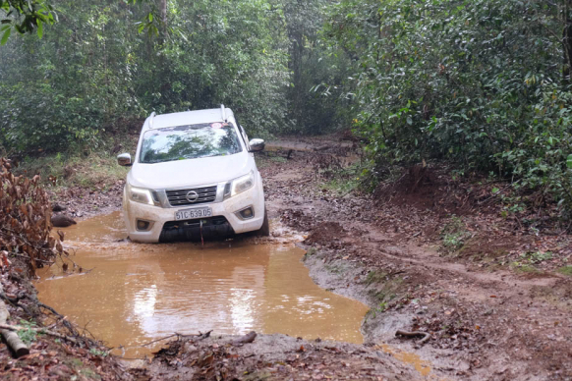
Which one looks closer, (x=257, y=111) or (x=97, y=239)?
(x=97, y=239)

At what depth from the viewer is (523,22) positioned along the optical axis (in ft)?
30.9

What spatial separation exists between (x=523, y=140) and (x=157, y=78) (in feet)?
50.6

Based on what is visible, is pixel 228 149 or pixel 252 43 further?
pixel 252 43

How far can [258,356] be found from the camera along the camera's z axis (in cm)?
430

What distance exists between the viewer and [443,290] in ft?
18.7

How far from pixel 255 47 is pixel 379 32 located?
9276 millimetres

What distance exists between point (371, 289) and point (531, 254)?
1.85 meters

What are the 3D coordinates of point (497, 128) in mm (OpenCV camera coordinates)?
(3355, -989, 9162)

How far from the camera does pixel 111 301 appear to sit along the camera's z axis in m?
6.33

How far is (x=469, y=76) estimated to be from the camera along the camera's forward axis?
985 centimetres

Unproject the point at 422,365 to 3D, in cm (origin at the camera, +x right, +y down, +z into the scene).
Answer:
(102, 132, 438)

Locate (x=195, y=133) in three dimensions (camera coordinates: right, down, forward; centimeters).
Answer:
(-147, -93, 955)

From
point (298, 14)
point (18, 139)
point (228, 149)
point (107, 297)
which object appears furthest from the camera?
point (298, 14)

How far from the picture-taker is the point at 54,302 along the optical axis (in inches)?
247

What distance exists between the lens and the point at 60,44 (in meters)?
18.8

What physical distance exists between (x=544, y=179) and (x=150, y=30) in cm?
521

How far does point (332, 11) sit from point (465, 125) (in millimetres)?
7345

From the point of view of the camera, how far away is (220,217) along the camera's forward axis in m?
8.27

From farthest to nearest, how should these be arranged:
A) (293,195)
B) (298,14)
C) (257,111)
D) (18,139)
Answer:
(298,14) > (257,111) > (18,139) > (293,195)

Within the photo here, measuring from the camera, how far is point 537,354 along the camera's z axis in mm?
4088

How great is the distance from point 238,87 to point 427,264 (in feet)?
52.1

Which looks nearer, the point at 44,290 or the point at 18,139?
the point at 44,290
